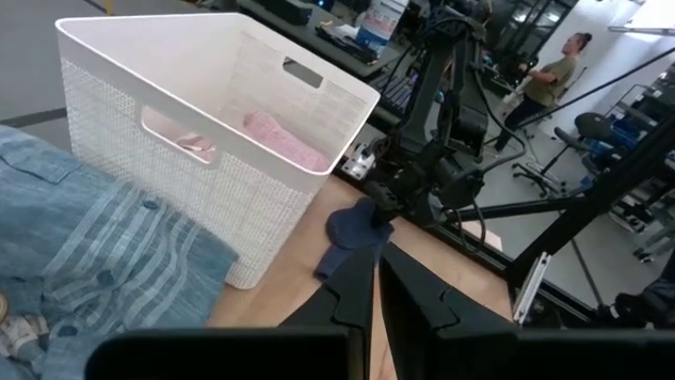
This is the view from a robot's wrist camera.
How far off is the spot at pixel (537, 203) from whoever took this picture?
67.5cm.
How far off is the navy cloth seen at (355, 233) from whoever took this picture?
62.6cm.
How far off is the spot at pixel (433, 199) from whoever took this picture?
59.9cm.
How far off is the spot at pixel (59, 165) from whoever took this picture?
31.2cm.
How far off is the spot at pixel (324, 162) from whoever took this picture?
60.8cm.
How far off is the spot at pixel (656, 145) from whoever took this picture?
56.1cm.
